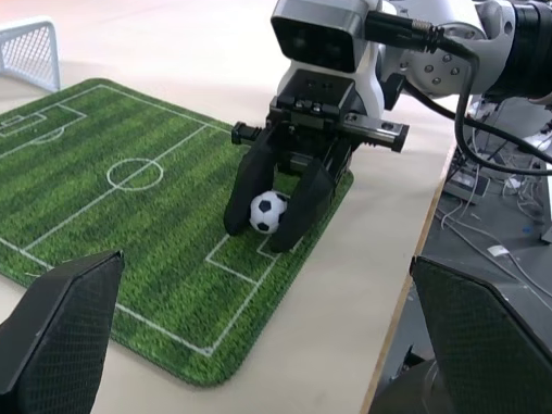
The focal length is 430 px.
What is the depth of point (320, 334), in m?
0.192
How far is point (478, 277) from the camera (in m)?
0.077
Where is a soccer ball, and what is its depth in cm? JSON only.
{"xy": [267, 207], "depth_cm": 23.2}
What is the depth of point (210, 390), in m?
0.164
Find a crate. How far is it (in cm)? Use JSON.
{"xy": [19, 49], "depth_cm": 40.6}
